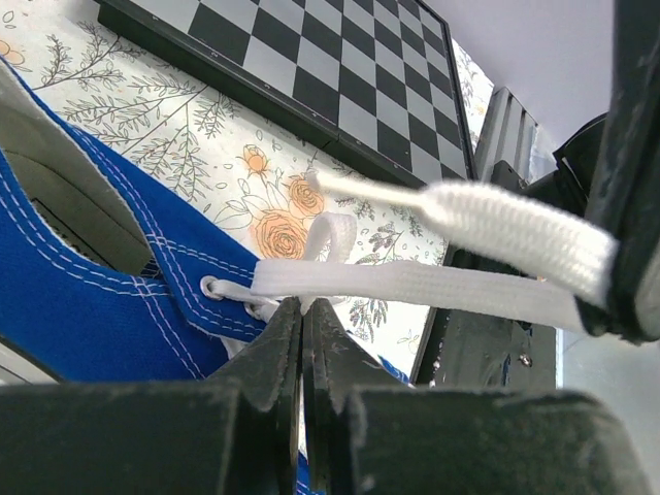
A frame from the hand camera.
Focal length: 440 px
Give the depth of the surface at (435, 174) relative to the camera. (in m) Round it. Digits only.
0.36
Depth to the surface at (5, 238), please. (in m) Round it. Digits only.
0.11
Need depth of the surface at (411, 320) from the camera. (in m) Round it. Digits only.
0.29
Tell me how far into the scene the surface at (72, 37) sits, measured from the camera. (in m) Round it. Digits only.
0.22
